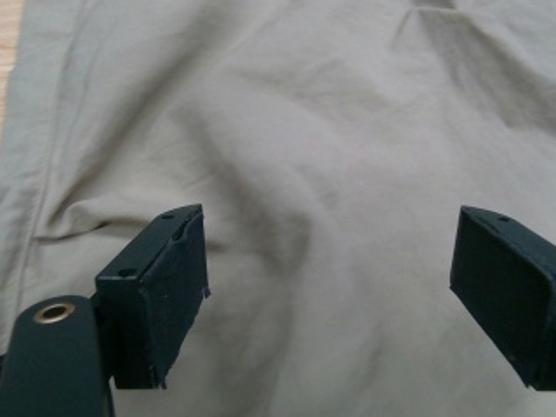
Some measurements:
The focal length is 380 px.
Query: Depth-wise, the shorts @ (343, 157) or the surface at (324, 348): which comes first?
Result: surface at (324, 348)
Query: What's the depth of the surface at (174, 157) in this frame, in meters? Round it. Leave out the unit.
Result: 0.15
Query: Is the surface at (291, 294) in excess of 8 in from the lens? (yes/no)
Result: no
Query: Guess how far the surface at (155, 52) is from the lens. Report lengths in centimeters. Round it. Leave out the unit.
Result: 18
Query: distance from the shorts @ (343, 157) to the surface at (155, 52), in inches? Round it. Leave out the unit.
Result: 4
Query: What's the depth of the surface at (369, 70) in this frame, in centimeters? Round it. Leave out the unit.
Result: 18
